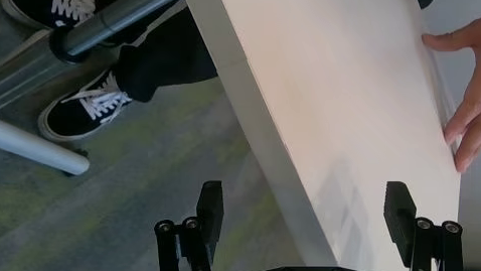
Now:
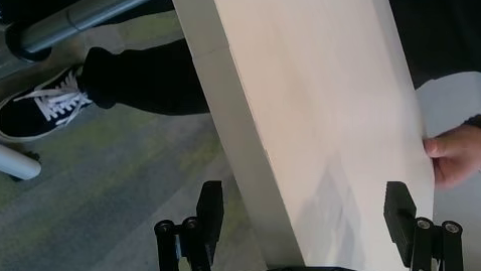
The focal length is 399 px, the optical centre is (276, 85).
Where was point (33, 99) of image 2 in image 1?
[79, 100]
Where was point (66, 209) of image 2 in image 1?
[114, 201]
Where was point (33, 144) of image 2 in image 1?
[81, 142]
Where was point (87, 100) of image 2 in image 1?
[127, 98]
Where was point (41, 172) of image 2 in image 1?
[90, 168]
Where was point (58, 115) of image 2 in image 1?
[102, 114]
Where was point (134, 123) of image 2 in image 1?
[172, 119]
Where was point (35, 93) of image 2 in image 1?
[80, 94]
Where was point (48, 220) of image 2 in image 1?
[99, 212]
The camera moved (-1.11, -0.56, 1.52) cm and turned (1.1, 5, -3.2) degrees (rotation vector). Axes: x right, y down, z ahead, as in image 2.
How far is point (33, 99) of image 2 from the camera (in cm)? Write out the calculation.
Same point in image 1: (79, 100)
Lens distortion: small
Without the rotation = (79, 100) rotated by (-1.1, -5, 3.2) degrees = (33, 96)
Shift in y = 96 - 99 = -3 px, too small to triangulate
Estimated depth ≈ 79.4 cm
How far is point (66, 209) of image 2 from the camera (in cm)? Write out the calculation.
Same point in image 1: (114, 201)
Lens distortion: small
Without the rotation = (114, 201) rotated by (-1.1, -5, 3.2) degrees = (64, 204)
Shift in y = 204 - 209 = -5 px, too small to triangulate
Estimated depth ≈ 86.6 cm
